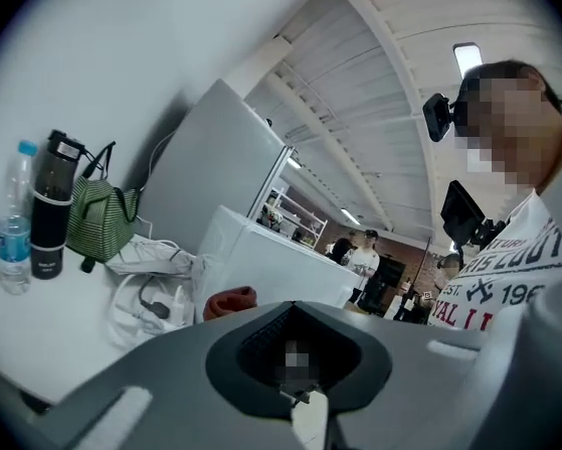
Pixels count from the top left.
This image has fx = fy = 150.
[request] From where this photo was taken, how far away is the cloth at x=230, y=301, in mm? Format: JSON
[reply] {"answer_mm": 195}
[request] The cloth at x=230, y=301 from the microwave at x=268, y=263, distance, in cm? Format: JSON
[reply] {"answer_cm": 10.4}
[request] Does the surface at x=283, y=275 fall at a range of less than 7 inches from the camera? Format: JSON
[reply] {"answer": false}
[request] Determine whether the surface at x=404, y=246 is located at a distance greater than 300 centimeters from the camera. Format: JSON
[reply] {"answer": true}
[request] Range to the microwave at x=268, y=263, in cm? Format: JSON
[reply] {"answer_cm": 28.0}
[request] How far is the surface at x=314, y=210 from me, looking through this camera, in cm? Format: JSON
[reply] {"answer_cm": 472.2}
